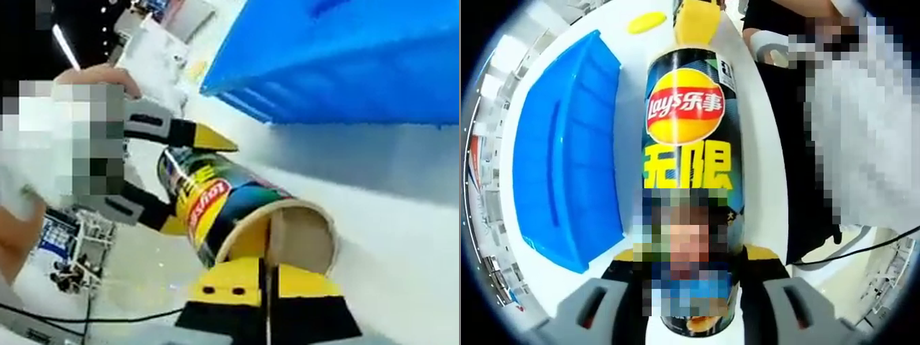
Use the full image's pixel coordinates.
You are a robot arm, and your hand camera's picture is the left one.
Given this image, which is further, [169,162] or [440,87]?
[169,162]

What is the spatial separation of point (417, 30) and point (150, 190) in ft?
1.913

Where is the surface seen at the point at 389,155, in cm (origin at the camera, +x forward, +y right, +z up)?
(13.7, 8.6, 0.6)

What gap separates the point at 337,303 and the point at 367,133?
11.4cm

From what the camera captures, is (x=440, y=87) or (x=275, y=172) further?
(x=275, y=172)

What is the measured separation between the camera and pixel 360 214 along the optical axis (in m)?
0.142

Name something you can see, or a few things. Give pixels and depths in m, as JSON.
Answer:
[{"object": "container", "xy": [238, 215], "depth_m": 0.118}]

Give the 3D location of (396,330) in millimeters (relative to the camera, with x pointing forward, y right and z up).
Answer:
(97, 68, -74)

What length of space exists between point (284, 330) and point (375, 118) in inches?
4.73

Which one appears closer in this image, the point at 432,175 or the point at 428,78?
the point at 428,78

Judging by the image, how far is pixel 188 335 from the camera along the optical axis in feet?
0.220

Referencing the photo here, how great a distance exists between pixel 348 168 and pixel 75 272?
5032 mm

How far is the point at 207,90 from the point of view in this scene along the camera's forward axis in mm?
221

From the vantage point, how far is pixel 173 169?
223mm

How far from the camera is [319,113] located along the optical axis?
174 mm

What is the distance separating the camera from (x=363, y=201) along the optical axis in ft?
0.470

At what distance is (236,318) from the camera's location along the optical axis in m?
0.077

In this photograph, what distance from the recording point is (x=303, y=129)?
0.217m
